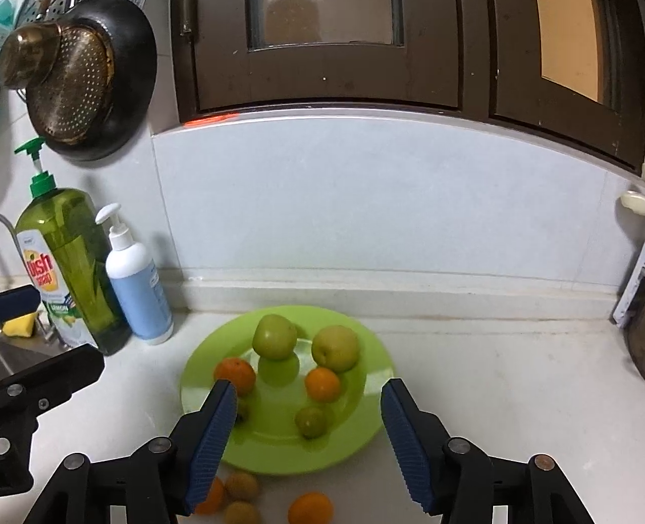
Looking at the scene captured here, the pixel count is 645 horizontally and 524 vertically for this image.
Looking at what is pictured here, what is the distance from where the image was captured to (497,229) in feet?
1.130

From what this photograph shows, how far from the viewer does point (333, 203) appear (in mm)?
347

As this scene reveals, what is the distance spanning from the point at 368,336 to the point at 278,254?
148 millimetres

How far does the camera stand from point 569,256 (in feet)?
1.147

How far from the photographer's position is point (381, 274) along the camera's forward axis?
38.8 cm

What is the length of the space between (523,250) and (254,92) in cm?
40.2

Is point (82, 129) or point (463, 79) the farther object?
point (463, 79)

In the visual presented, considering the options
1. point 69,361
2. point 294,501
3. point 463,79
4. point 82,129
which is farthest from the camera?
point 463,79

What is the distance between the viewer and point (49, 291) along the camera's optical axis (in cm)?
26.7

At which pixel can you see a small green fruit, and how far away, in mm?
(311, 421), 240 mm

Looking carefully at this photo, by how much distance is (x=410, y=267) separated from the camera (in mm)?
382

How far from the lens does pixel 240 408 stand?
249 millimetres

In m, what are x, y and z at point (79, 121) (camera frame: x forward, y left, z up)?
(0.254, 0.276, 0.177)

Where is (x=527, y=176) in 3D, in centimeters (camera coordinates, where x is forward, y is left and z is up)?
(30.6, -24.5, 11.0)

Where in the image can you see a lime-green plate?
[284,458]

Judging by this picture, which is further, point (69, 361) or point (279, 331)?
point (279, 331)

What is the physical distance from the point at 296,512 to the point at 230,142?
13.98 inches

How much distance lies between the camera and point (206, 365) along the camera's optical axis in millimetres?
309

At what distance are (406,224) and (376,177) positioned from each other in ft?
0.217
